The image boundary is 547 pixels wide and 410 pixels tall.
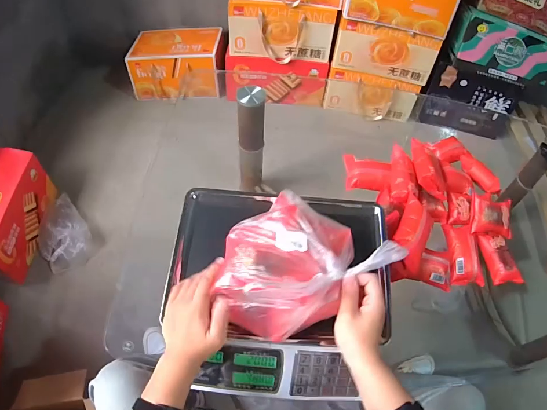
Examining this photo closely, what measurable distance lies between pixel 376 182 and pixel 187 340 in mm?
491

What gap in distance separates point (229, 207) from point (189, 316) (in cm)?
21.6

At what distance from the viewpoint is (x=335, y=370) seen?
0.503 metres

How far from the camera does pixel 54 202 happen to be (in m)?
1.114

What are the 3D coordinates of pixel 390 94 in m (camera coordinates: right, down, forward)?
(0.509, -0.472, 1.427)

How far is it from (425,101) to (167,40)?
1168 millimetres

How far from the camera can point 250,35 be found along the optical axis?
1.250 metres

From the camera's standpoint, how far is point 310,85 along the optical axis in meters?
1.435

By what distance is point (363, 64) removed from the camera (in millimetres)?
1326

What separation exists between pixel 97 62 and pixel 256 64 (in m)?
0.887

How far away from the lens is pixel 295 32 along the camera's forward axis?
1227 millimetres

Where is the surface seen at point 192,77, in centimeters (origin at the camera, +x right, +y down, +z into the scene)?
(-34.3, -54.8, 143.2)

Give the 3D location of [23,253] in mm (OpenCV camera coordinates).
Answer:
(-862, 170, 1006)

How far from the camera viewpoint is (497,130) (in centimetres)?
163.9

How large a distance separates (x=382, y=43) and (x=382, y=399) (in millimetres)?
1210

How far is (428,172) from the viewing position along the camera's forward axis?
65.5 cm

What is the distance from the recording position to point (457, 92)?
4.487 ft

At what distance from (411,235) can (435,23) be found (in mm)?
931
